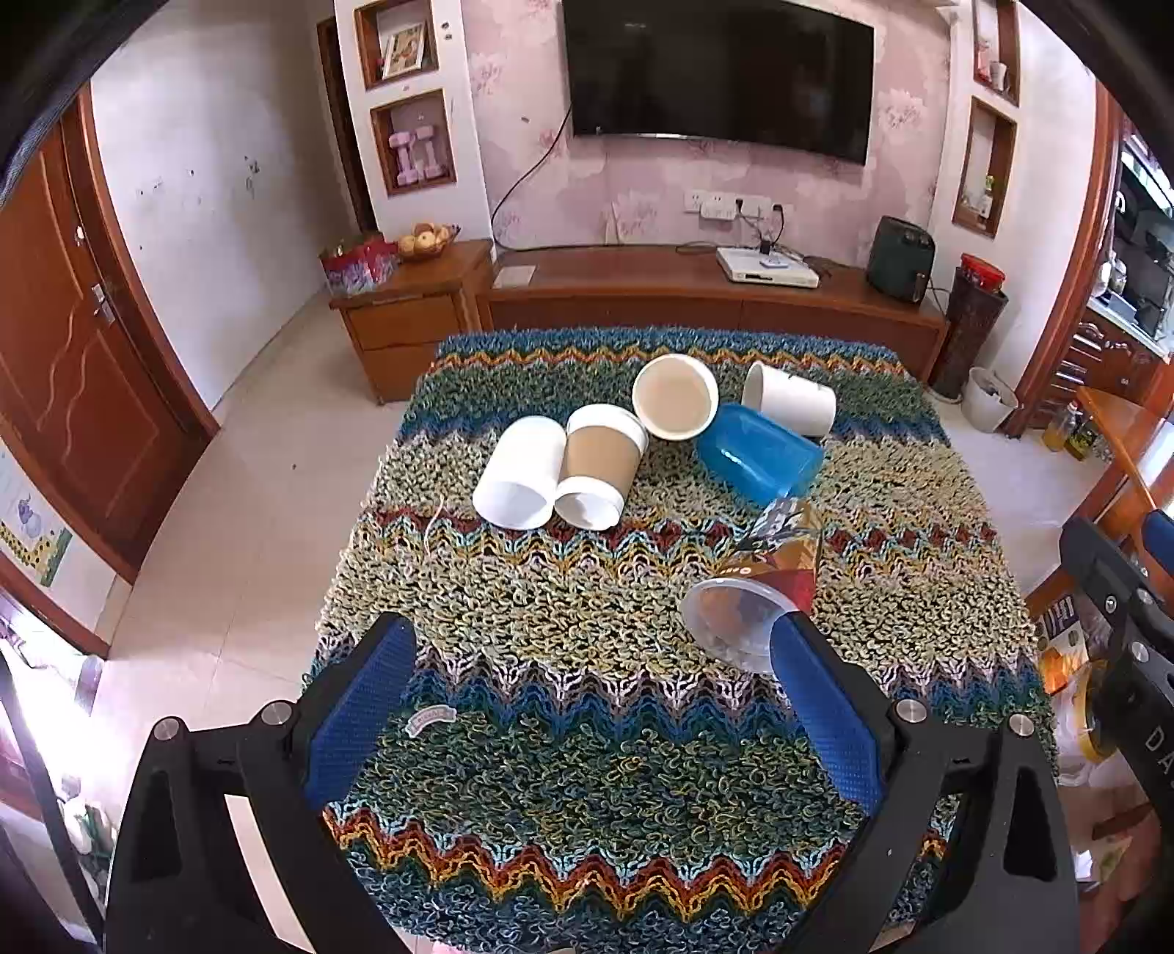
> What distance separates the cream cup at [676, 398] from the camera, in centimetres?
Maybe 36.9 centimetres.
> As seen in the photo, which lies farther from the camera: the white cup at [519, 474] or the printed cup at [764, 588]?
Looks like the white cup.
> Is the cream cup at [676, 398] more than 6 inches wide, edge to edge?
no
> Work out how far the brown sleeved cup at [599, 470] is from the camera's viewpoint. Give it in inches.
That's 13.3 inches.
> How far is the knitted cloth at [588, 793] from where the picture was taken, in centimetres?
Depth: 24.0 centimetres.
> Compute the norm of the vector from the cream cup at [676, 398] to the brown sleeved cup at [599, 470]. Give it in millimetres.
Looks like 95 millimetres.
